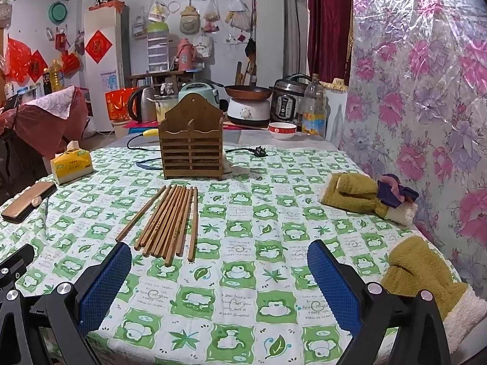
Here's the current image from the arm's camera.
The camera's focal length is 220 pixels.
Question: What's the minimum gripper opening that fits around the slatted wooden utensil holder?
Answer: 0.144 meters wide.

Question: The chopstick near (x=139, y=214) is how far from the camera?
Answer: Its depth is about 0.363 meters.

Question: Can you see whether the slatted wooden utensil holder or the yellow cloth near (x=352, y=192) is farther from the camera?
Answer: It's the slatted wooden utensil holder.

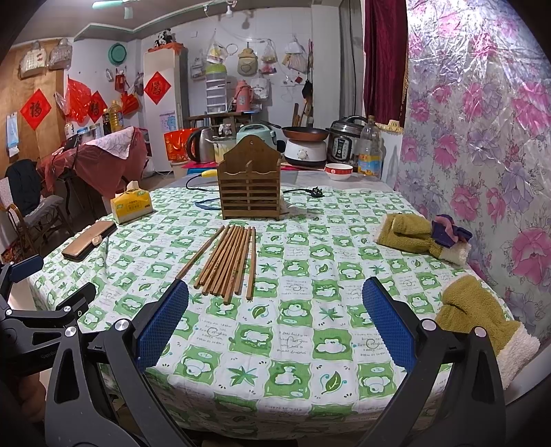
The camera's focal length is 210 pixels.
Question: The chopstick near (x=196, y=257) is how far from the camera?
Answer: Its depth is about 0.359 meters.

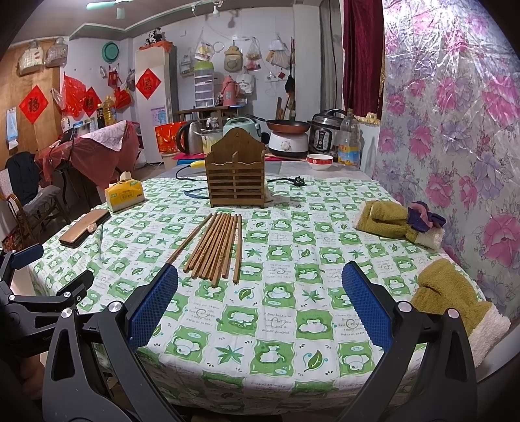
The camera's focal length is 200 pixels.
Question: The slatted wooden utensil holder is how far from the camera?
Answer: Its depth is about 0.466 meters.

